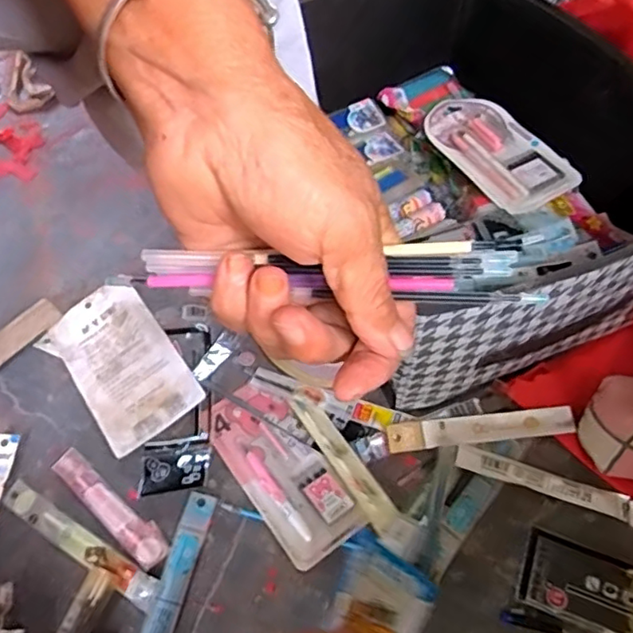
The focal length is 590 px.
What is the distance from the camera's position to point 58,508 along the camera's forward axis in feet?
1.705

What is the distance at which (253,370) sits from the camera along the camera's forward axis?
0.592 m

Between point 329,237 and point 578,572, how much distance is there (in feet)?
1.453

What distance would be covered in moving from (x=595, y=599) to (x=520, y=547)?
66 mm

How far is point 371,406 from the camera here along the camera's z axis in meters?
0.570

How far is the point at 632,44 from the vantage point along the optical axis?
62.3 centimetres

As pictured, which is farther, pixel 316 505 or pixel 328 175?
pixel 316 505

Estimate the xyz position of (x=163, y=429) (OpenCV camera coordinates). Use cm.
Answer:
(-14.4, 10.6, 55.1)

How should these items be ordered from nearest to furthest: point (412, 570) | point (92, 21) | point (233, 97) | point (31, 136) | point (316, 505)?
point (233, 97), point (92, 21), point (412, 570), point (316, 505), point (31, 136)

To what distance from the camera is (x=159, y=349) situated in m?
0.582

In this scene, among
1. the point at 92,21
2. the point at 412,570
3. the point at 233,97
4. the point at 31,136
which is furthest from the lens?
the point at 31,136

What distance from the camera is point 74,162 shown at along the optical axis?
75.9 cm

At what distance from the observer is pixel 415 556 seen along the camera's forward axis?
48.3 centimetres

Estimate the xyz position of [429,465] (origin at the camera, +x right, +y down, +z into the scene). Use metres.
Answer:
(0.103, 0.137, 0.538)

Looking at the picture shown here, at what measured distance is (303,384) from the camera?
22.97 inches

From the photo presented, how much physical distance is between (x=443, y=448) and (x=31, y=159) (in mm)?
622

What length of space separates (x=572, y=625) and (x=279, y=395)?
0.313 metres

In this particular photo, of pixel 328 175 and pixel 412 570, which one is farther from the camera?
pixel 412 570

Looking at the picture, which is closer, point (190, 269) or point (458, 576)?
point (190, 269)

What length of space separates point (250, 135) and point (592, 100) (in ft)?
1.886

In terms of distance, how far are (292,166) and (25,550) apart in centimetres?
47.8

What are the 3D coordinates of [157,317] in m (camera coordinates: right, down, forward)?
(-0.165, 0.001, 0.611)

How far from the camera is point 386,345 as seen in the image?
0.205m
